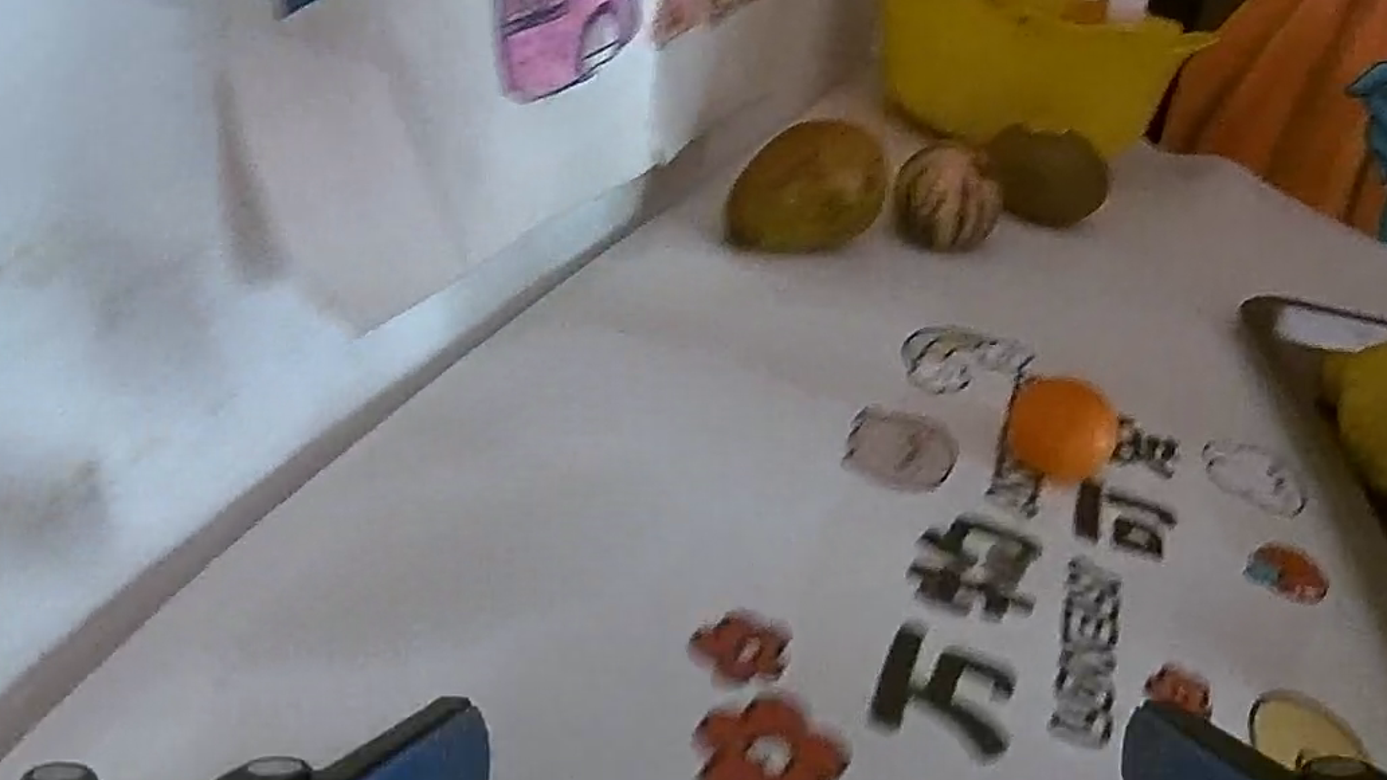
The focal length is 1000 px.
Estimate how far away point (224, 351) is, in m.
0.195
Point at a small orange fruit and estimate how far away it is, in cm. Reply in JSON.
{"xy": [1061, 428], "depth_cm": 28.5}
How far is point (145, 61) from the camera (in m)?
0.145
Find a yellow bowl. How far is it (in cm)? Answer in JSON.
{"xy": [971, 65], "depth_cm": 49.8}
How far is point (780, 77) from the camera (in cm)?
48.7
